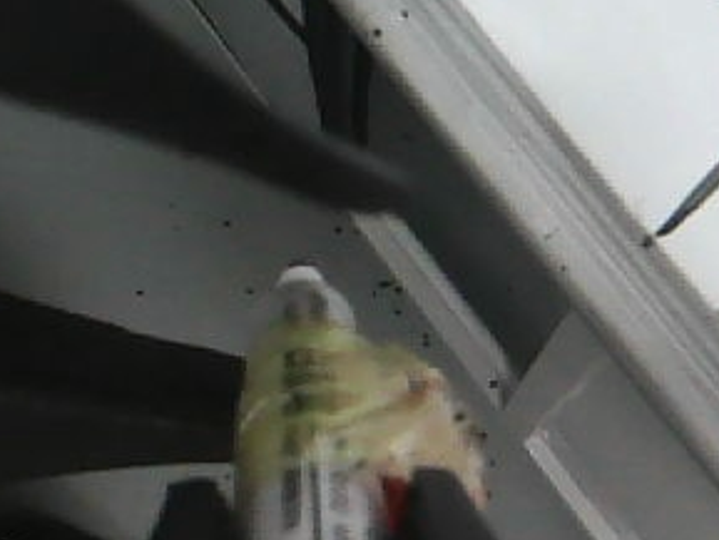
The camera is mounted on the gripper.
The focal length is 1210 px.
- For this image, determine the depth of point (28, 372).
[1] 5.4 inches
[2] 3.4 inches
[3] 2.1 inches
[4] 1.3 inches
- 1
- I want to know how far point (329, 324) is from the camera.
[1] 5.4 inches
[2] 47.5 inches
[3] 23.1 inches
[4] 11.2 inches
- 1
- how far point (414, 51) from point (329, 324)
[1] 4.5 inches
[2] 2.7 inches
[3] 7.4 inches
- 1
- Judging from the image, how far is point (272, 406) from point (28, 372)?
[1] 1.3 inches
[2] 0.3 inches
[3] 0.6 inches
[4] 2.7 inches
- 1
